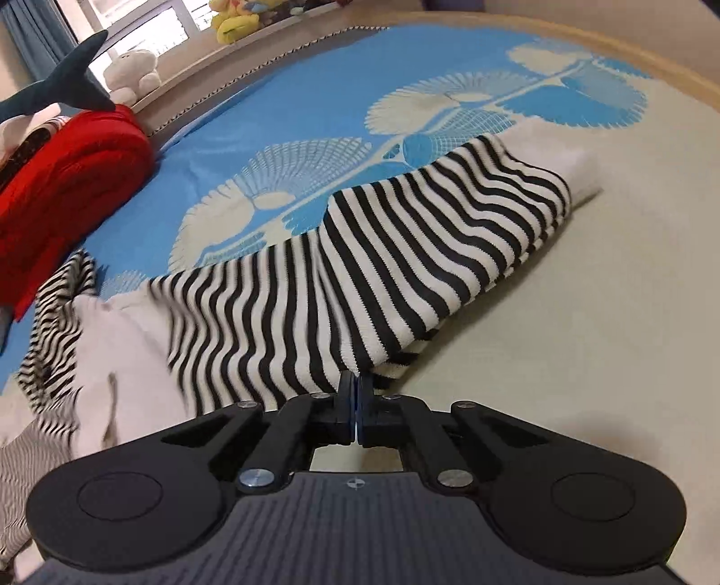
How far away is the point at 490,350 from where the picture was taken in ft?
0.602

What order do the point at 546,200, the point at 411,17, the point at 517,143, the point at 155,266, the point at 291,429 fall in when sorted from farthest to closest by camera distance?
1. the point at 411,17
2. the point at 155,266
3. the point at 517,143
4. the point at 546,200
5. the point at 291,429

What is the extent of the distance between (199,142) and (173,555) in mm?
761

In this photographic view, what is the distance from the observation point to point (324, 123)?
0.437m

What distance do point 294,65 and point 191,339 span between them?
2.871 ft

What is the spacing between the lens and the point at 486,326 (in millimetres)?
193

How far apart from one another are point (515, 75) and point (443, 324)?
17.03 inches

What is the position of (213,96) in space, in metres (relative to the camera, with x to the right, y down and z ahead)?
(-0.467, -0.672, 0.889)

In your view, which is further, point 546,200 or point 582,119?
point 582,119

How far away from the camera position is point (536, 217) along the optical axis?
0.188 meters

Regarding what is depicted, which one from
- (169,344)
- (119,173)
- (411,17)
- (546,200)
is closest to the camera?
(546,200)

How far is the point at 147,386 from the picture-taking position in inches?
9.33

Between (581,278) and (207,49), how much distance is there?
6.197 feet

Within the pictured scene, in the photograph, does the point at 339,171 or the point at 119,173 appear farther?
the point at 119,173

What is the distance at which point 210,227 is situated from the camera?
1.211 ft

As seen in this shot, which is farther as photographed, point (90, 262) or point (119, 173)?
point (119, 173)

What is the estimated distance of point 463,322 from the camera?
199mm

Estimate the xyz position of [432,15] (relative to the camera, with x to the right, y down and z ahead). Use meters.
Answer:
(0.217, -0.803, 0.676)

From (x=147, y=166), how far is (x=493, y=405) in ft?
2.550

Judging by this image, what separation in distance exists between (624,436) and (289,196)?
1.173 feet

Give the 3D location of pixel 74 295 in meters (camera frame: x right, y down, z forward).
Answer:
(-0.406, -0.009, 0.362)

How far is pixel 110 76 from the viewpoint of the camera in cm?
73.6

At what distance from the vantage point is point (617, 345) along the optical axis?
0.505 ft
